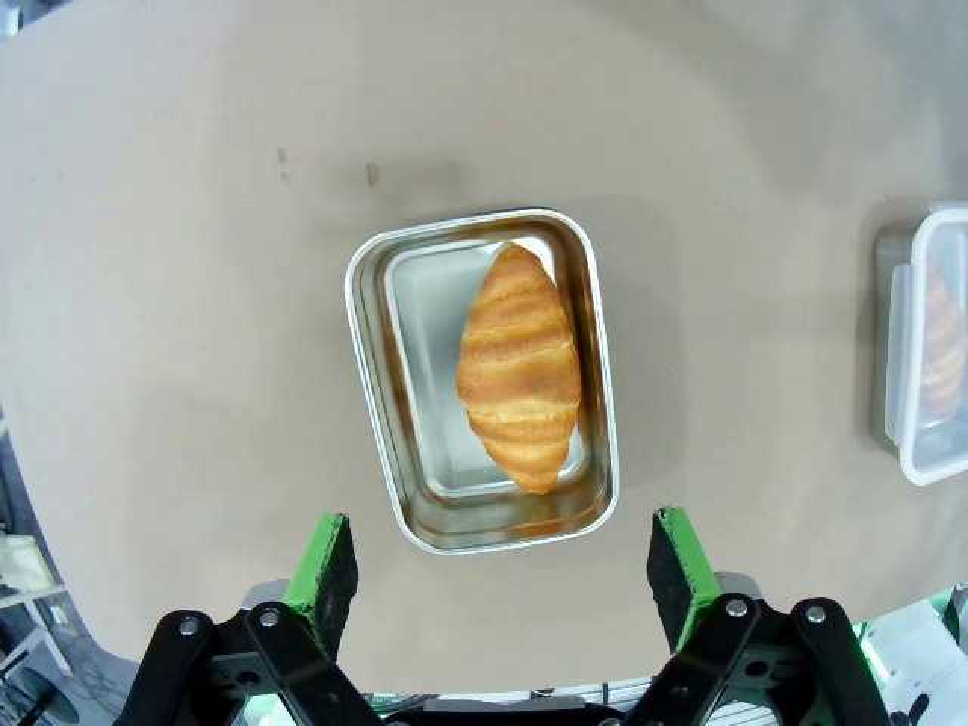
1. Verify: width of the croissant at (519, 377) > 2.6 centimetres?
Yes
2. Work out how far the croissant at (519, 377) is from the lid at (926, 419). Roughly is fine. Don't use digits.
Thirty-three centimetres
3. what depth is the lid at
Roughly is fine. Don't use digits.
Thirty-three centimetres
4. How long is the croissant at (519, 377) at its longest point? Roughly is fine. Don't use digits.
Fourteen centimetres
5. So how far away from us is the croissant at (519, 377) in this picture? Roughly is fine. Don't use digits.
Twenty-nine centimetres
